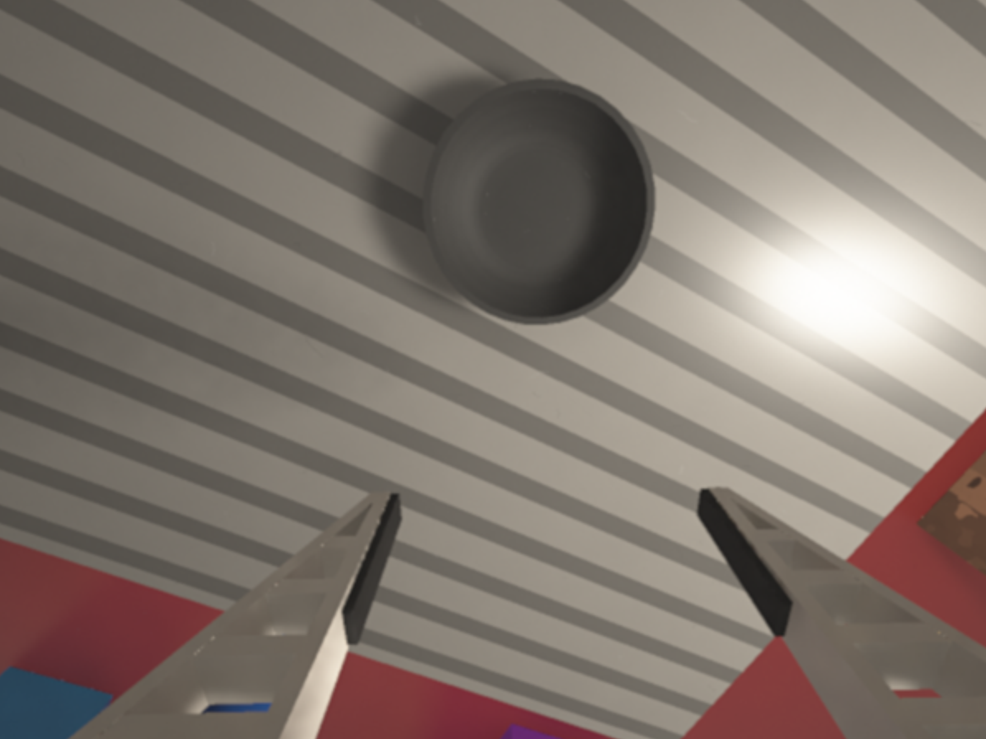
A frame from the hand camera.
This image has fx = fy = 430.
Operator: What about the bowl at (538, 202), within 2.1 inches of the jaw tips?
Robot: no
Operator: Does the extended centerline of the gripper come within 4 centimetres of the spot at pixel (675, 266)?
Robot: no
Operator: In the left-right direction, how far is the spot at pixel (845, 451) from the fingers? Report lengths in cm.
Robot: right by 16.0 centimetres
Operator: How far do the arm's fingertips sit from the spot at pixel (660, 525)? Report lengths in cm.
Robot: 14.5 centimetres
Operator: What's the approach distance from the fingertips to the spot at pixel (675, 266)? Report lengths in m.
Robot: 0.093 metres
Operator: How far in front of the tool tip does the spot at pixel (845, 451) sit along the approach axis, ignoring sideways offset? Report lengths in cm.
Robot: 9.6 centimetres
